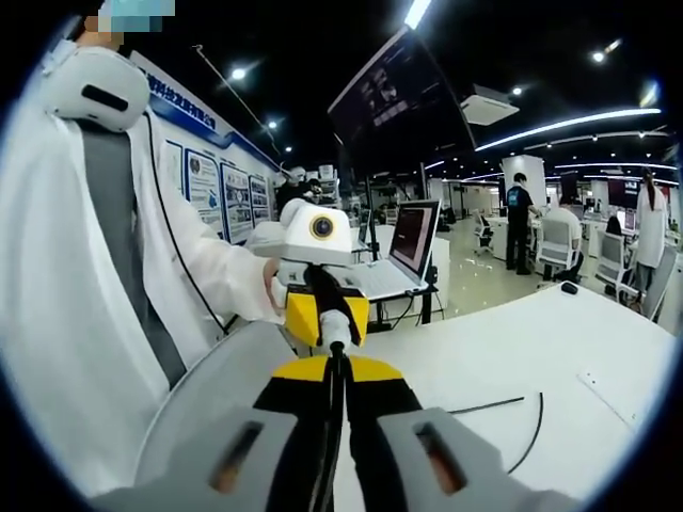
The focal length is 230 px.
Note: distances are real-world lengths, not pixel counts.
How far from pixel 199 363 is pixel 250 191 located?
3.350 meters

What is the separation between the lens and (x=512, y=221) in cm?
266.8

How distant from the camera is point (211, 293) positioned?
0.304 m

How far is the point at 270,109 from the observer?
2734 millimetres

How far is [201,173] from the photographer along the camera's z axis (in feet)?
6.103

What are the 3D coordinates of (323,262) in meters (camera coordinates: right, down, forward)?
(-0.019, 0.006, 0.246)

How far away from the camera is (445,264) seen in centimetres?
202.3

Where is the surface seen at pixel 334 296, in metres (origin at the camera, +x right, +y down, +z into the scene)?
(-0.006, 0.034, 0.195)

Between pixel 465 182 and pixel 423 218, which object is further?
pixel 465 182

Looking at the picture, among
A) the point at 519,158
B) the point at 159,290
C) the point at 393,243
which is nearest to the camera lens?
the point at 159,290

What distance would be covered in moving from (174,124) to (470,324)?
2488 millimetres

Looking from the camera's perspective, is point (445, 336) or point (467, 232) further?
point (467, 232)

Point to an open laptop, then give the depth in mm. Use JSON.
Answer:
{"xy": [411, 240], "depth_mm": 715}

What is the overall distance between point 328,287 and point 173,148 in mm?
2109

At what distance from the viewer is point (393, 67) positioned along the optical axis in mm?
427

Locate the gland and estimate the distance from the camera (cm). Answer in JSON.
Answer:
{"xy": [333, 328], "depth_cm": 15.1}

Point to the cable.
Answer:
(333, 400)

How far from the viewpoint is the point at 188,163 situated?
1625 millimetres

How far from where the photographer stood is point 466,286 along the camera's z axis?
8.618 ft

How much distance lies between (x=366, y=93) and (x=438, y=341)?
0.789 m
